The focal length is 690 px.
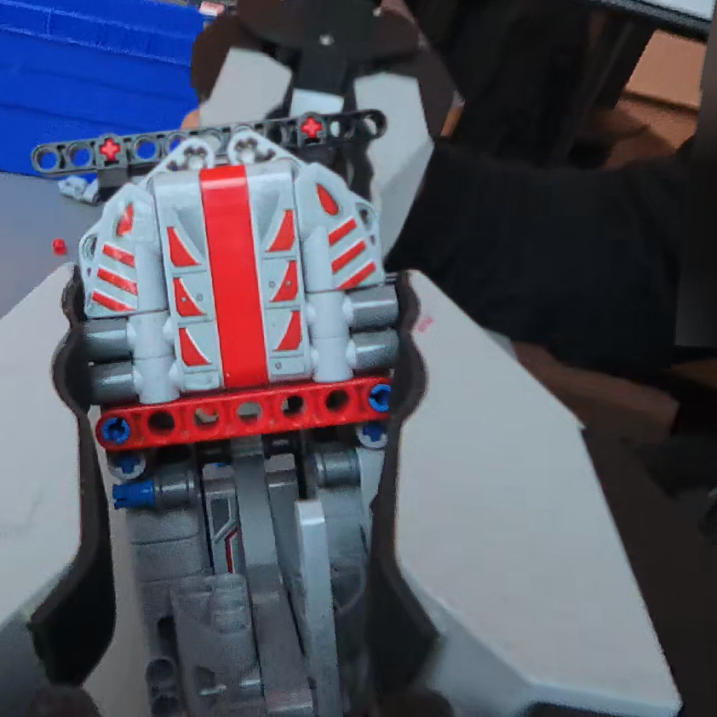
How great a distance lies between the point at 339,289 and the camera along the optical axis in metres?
0.124

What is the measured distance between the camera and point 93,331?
11.6 cm

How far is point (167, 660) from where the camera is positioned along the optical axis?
0.141 metres

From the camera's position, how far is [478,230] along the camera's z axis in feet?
1.444

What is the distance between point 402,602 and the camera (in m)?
0.073

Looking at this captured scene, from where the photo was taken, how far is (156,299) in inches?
4.64
